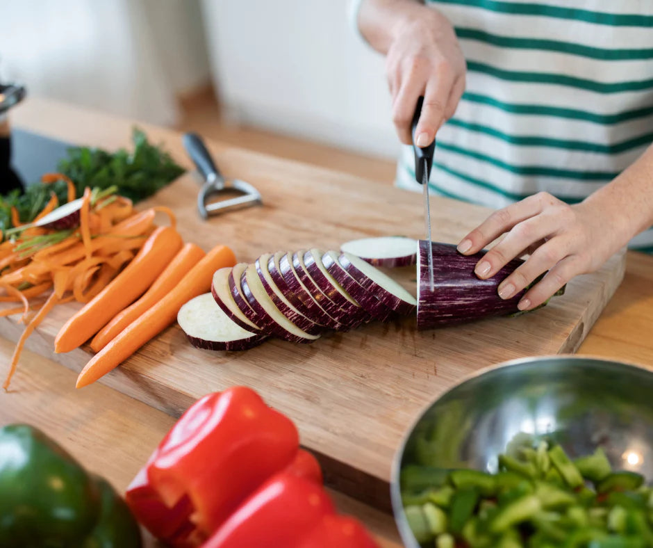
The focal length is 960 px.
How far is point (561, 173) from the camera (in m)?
1.026
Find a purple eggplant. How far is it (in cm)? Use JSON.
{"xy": [460, 288], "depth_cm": 82.9}
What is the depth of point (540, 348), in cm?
82.6
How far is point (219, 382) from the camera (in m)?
0.820
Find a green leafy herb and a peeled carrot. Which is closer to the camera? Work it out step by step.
Green leafy herb: at (122, 168), depth ≈ 108.7 cm
Peeled carrot: at (155, 316), depth ≈ 87.4 cm
Depths: 87.4 < 108.7
Answer: peeled carrot
